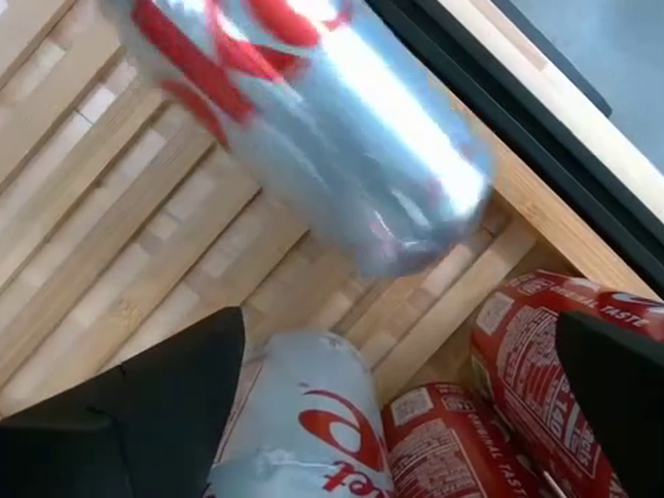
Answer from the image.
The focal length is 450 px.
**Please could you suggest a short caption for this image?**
Drink cans on wooden slats

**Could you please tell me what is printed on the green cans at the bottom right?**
They're red, with "Original Taste" printed on them.

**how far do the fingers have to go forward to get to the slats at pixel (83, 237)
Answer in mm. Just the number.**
84

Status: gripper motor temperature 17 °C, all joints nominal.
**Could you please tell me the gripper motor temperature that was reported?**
The gripper motor temperature was reported as 17 °C.

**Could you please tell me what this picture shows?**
Silver and red drink cans are lying on a slatted wooden surface, with dark gripper fingers reaching in from the edges.

